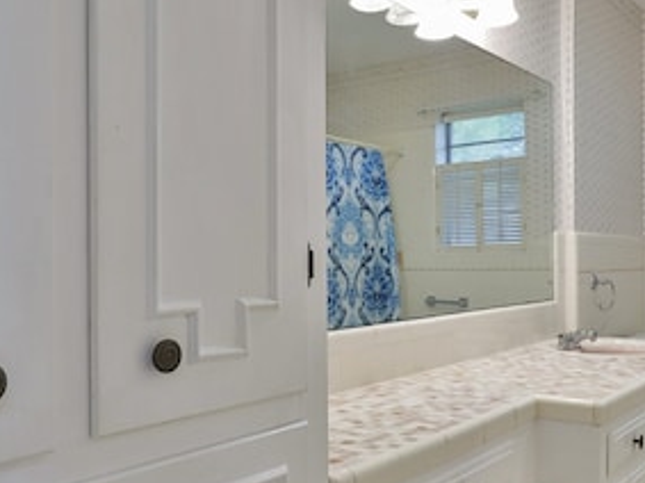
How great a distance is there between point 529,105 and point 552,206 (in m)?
0.40

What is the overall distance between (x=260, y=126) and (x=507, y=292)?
1.70 meters

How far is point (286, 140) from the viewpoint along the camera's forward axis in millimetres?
889

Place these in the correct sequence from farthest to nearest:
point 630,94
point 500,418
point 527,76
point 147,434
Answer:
point 630,94 > point 527,76 > point 500,418 > point 147,434

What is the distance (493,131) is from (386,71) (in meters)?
0.58

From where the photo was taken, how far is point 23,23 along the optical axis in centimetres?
64

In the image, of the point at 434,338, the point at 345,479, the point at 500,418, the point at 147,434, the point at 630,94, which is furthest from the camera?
the point at 630,94

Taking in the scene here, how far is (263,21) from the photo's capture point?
2.84 feet

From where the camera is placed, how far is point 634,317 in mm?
3207

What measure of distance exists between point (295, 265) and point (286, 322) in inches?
2.9

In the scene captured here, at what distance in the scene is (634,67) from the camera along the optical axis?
3299 mm

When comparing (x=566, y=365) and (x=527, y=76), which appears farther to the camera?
(x=527, y=76)

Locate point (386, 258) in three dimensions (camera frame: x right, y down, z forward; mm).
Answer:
(186, 50, 1931)

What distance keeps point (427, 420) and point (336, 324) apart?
42 cm

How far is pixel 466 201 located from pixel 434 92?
14.5 inches

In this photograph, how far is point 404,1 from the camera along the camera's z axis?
6.29 feet

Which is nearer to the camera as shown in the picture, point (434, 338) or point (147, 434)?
point (147, 434)

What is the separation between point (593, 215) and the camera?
9.21ft

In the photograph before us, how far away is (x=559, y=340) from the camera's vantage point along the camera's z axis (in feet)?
7.91

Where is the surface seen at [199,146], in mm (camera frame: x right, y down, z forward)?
(-133, -104, 781)

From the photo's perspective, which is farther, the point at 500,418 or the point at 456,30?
the point at 456,30

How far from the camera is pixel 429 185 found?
2080mm

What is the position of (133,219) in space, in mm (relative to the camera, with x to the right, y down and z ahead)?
(-189, -21, 718)
